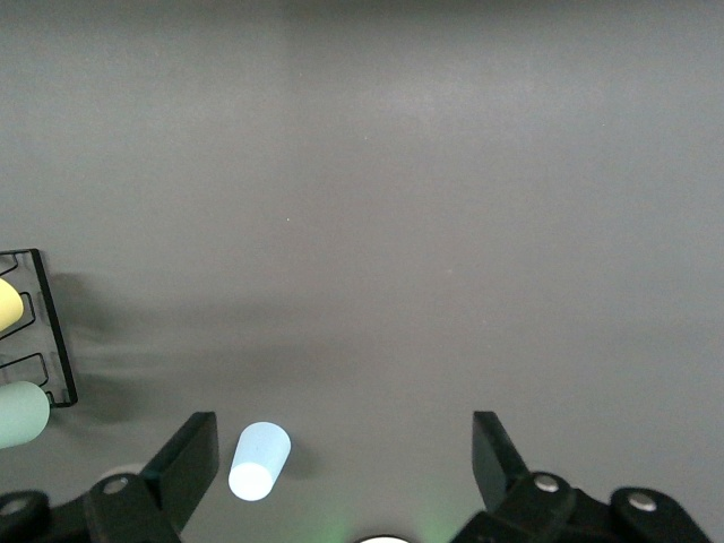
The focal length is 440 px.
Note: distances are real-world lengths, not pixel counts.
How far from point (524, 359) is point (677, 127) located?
35.2 centimetres

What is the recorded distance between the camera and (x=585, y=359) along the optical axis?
0.615 metres

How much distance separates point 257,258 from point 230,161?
12.8 centimetres

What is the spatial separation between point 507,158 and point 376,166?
0.165 metres

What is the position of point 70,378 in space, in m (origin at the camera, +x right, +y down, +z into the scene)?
(-0.416, 0.149, 0.613)

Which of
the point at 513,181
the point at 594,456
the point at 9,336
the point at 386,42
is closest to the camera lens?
the point at 386,42

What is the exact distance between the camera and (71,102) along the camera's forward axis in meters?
0.529

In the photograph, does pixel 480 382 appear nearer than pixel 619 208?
No

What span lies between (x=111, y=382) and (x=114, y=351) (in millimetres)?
51

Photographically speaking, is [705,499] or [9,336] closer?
[9,336]

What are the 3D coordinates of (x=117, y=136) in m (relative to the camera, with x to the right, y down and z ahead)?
(-0.308, -0.170, 0.539)

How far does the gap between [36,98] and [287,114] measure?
0.306 metres

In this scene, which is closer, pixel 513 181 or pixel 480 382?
pixel 513 181

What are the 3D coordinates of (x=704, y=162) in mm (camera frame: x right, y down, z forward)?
(430, -141, 549)

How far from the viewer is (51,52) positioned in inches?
20.29

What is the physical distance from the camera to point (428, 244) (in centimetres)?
57.4

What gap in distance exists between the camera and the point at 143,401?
0.628m

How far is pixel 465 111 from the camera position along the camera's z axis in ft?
1.750

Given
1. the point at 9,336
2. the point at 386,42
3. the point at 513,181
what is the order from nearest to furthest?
the point at 386,42 → the point at 513,181 → the point at 9,336

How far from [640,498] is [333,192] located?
19.52 inches

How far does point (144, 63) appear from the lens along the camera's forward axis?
0.519m

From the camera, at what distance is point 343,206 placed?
56.1cm

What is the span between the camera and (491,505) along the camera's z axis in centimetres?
12.2
